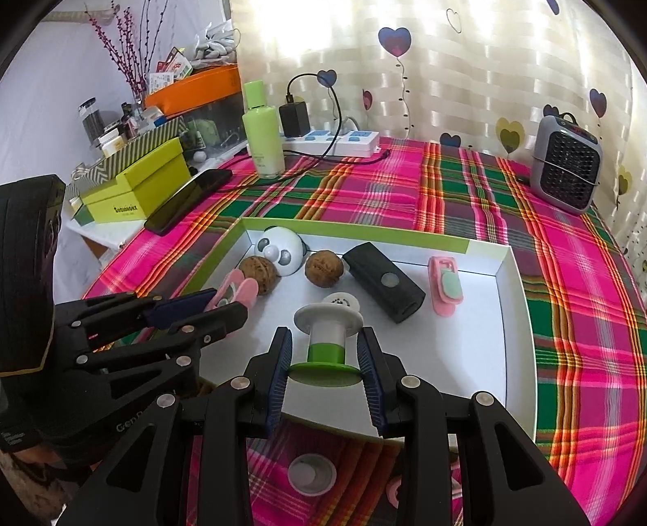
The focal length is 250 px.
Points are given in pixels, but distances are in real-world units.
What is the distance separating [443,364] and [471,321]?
0.138ft

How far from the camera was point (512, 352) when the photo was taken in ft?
0.406

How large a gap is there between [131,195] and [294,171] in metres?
0.285

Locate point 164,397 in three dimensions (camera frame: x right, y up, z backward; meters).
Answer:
(-0.052, -0.044, -0.062)

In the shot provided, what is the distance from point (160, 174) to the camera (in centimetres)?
36.7

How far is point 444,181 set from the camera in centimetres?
30.6

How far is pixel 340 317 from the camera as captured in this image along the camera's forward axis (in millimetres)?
112

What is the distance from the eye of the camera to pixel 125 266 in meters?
0.269

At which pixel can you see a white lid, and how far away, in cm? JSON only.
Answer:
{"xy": [311, 473], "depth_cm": 8.5}

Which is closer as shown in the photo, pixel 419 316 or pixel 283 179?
pixel 419 316

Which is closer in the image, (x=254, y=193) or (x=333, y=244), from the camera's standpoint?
(x=333, y=244)

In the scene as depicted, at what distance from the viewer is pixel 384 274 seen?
173 millimetres

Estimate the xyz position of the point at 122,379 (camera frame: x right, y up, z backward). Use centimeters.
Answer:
(-8.5, -4.8, -7.2)

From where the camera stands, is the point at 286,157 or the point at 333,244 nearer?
the point at 333,244

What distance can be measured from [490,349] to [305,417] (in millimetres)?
132

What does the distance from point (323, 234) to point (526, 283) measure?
19.2cm

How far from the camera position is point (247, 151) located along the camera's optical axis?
0.494 metres

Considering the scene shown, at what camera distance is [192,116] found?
43.9 centimetres
